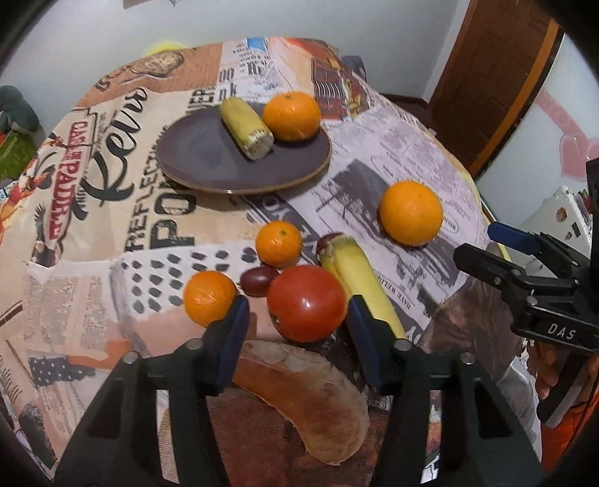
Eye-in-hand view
What distance separates pixel column 322, row 61 from the camera, in millimetres? Reply in plain English.

Relative to the camera, pixel column 322, row 61 sits at a depth of 393 millimetres.

From this vantage point, how far off is pixel column 133, row 233, in millimetres? Reply in plain English.

The z-distance from the camera to pixel column 133, row 233 is 165 millimetres.

Please tell me the depth of pixel column 184, row 314 as seen from the camera. [millimetres] Reply in plain English.

In this image, the depth of pixel column 184, row 314 is roughly 142 millimetres.

Which is the more faraway one, pixel column 216, row 197 or pixel column 207, row 297? Reply in plain English.

Measured from the camera, the farther of pixel column 216, row 197 and pixel column 207, row 297 is pixel column 216, row 197.

Could you check which is nearer to the camera, pixel column 131, row 130 or pixel column 305, row 417? Reply in plain English.

Of pixel column 131, row 130 and pixel column 305, row 417, the camera is closer to pixel column 305, row 417.

